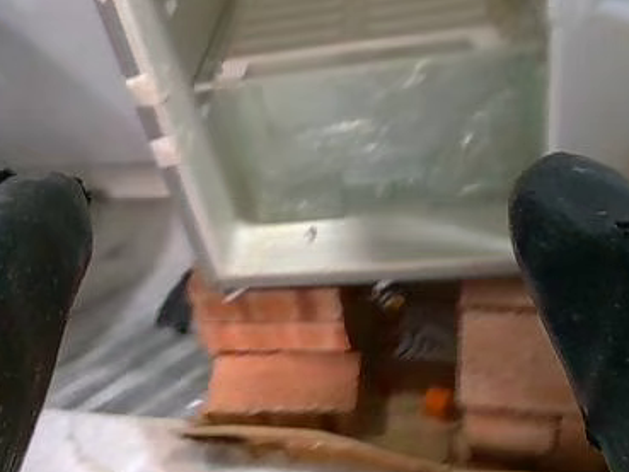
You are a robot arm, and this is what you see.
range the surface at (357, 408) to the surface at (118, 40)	55.1 cm
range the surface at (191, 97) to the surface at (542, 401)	50.1 cm
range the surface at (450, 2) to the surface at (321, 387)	50.0 cm
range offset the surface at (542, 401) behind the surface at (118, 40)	12.8 cm
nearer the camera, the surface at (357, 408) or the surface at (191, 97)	The surface at (191, 97)
